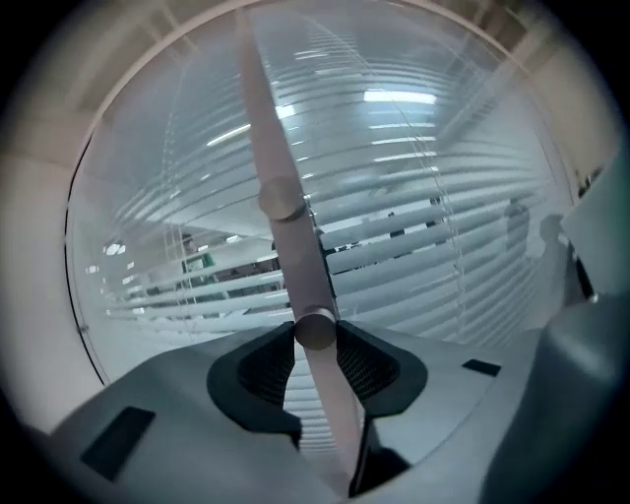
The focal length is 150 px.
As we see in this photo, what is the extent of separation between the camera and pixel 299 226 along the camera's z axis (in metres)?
0.106

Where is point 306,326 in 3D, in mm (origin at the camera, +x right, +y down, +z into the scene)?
(-6, 54, 100)

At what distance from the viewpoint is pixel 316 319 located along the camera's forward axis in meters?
0.100

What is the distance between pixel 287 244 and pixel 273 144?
9.3 centimetres

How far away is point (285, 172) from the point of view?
0.105m

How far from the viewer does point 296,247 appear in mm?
117

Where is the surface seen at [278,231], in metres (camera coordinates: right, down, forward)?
(-0.028, -0.014, 0.108)

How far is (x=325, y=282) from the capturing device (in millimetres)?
113

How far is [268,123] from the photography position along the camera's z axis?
0.117 meters

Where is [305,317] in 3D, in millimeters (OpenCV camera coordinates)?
(-7, 47, 100)

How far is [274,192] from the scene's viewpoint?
10.5 cm

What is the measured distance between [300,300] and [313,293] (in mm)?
12

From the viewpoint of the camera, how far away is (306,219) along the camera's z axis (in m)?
0.106

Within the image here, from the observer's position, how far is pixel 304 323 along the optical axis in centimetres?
10.0
